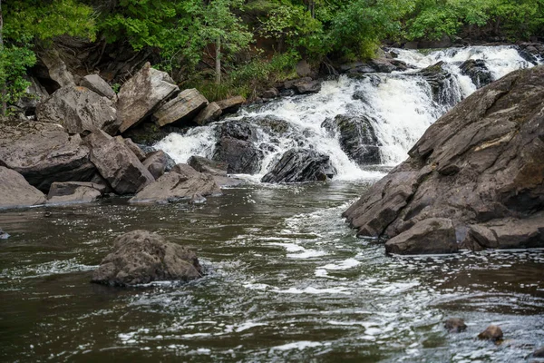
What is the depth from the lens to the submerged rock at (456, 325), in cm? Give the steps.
Edges: (443, 325), (466, 325)
Physical size across the view ~ 23.1 cm
Size in the image = 466 - 443 = 23 px
Focal length ~ 670 px
Distance = focal length * physical size / size in the image = 670 * 23.1 / 23 = 672.9 cm
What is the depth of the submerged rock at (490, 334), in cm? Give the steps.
Edges: (477, 335), (502, 339)
Physical size across the view ~ 23.6 cm
Size in the image = sqrt((502 - 477)**2 + (339 - 335)**2) = 25 px
Distance = focal length * physical size / size in the image = 670 * 23.6 / 25 = 632.5 cm
